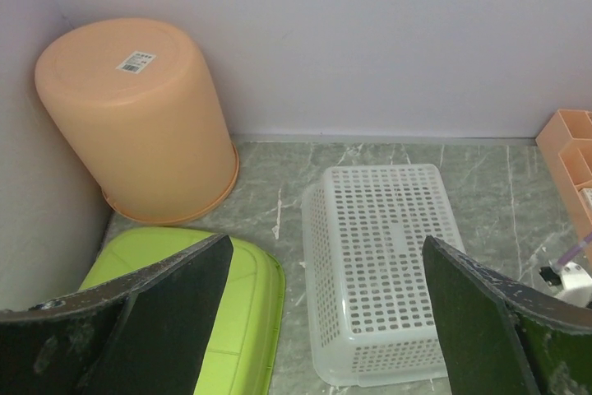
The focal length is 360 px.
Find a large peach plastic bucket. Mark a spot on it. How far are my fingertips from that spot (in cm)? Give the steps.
Where the fingertips would meet: pixel (325, 241), depth: about 14.9 cm
Large peach plastic bucket: pixel (127, 90), depth: about 43.1 cm
Ahead = object depth - fingertip depth = 43.1 - 14.9 = 28.2 cm
Right of the fingertips: about -25.5 cm
Down from the fingertips: about -15.2 cm
Distance = sqrt(ahead^2 + right^2 + down^2) = sqrt(28.2^2 + (-25.5)^2 + (-15.2)^2) = 40.9 cm
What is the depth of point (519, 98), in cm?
71.2
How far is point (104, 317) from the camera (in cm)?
7.1
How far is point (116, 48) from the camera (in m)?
0.472
